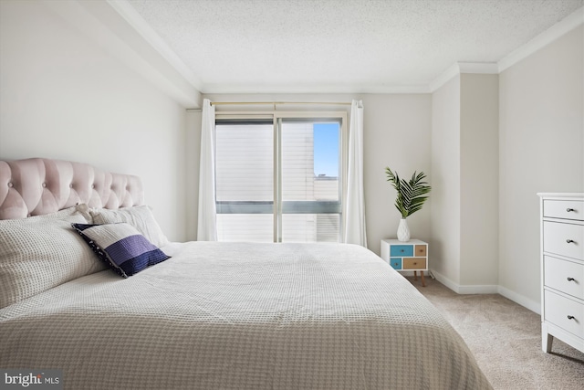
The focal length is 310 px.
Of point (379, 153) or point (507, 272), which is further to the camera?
point (379, 153)

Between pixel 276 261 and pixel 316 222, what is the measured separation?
223 centimetres

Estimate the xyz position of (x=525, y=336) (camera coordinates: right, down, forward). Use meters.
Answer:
(1.80, 1.09, 2.37)

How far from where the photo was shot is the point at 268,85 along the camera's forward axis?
3967 mm

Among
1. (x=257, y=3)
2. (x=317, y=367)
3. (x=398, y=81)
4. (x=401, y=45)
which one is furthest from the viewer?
(x=398, y=81)

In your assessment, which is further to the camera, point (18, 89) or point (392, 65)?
point (392, 65)

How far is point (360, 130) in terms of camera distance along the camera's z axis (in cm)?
394

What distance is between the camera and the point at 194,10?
2.35 meters

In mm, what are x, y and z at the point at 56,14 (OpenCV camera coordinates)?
(-1466, -1123, 1912)

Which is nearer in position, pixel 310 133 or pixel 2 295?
pixel 2 295

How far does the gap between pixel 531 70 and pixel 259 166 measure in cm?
307

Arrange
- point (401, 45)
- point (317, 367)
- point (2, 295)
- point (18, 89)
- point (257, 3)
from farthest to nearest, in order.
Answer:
point (401, 45) → point (257, 3) → point (18, 89) → point (2, 295) → point (317, 367)

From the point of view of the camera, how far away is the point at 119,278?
1540 millimetres

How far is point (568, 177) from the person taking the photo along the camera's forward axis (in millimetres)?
2490

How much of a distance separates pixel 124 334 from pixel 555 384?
2305mm

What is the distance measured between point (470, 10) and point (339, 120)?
196 cm

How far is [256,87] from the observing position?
400 cm

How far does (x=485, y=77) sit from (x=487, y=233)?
171 centimetres

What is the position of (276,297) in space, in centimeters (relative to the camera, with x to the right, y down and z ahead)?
(-7, 42, 126)

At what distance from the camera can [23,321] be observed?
104 cm

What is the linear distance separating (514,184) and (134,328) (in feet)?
11.5

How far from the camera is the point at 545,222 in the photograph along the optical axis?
211 centimetres

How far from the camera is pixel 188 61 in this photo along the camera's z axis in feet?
10.7
